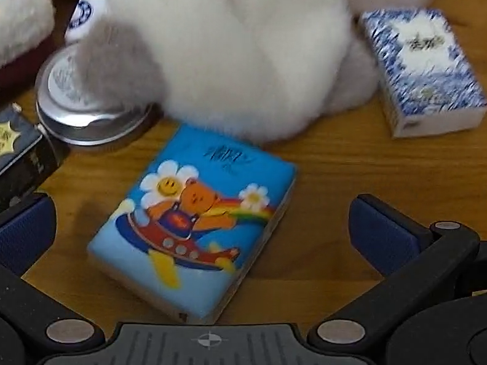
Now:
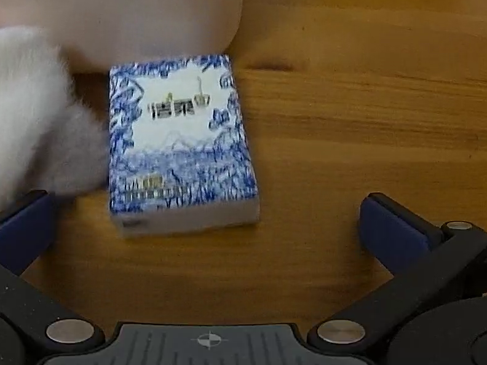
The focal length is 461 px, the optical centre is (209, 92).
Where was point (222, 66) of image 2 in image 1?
[441, 17]
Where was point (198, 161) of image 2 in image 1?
[451, 81]
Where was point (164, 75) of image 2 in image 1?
[407, 20]
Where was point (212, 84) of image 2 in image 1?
[440, 29]
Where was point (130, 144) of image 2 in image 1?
[403, 67]
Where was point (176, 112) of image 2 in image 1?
[425, 47]
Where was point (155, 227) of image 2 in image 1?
[421, 129]
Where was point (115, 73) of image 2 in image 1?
[369, 15]
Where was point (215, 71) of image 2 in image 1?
[438, 20]
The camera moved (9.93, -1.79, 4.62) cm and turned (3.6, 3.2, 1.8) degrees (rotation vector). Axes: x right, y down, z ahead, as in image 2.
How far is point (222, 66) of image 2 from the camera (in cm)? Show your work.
Same point in image 1: (441, 17)
Lens distortion: too large to triangulate
Depth by eye ≈ 17.1 cm
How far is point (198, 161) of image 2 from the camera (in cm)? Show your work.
Same point in image 1: (451, 81)
Lens distortion: too large to triangulate
Depth by eye ≈ 14.2 cm
